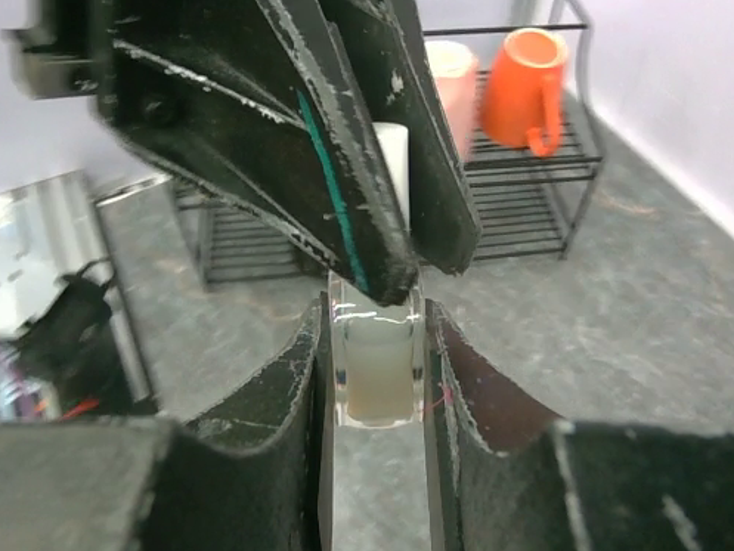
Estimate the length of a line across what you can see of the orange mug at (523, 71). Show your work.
True size: about 12.2 cm
Opposite edges: (519, 148), (526, 29)
Size in the image = sqrt((526 - 519)^2 + (148 - 29)^2) = 119 px
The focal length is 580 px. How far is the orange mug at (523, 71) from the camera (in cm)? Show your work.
Distance from the camera = focal length * true size / size in the image = 580 * 12.2 / 119 = 59.5 cm
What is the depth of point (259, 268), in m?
0.680
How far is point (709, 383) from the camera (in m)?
0.609
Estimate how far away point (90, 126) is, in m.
0.735
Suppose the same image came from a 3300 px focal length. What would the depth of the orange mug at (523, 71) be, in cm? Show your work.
Distance from the camera = focal length * true size / size in the image = 3300 * 12.2 / 119 = 338.3 cm
